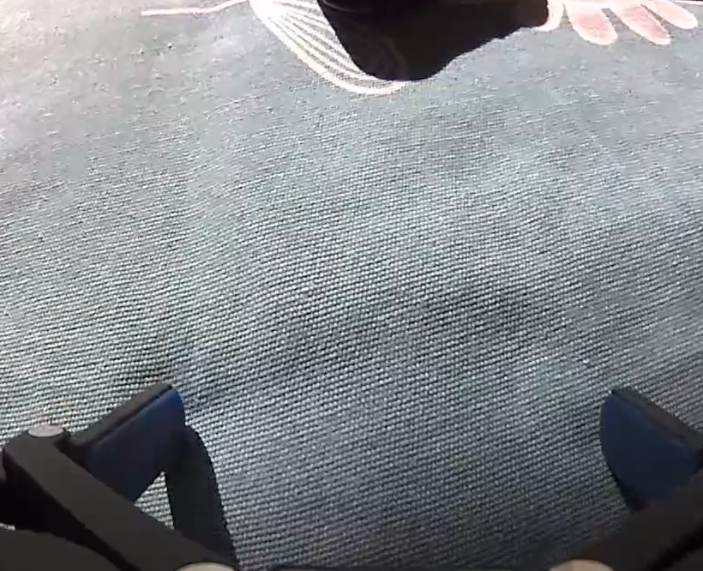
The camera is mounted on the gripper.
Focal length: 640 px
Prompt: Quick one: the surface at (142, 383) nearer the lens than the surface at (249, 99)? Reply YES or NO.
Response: YES

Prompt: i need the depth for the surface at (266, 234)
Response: Somewhere near 18.1 centimeters.

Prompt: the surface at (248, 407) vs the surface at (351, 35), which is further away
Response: It would be the surface at (351, 35).

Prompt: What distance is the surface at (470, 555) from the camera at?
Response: About 13.5 centimeters.

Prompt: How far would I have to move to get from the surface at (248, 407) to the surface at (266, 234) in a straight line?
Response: Roughly 5.2 centimeters.

